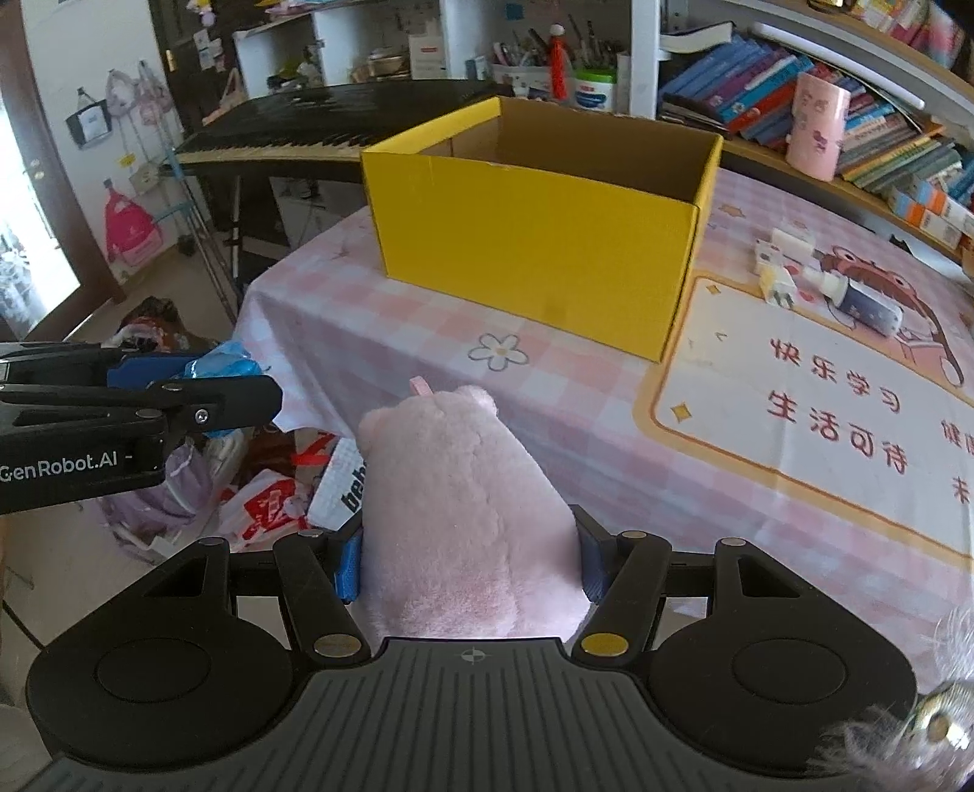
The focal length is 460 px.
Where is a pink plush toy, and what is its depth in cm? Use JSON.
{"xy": [463, 524], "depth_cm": 10.8}
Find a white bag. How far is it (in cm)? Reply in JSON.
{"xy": [347, 488], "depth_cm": 88.1}
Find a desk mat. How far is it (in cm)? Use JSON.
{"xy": [810, 415], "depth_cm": 25.1}
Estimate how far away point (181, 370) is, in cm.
15.9
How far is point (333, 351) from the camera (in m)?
0.375
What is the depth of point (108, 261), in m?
1.733
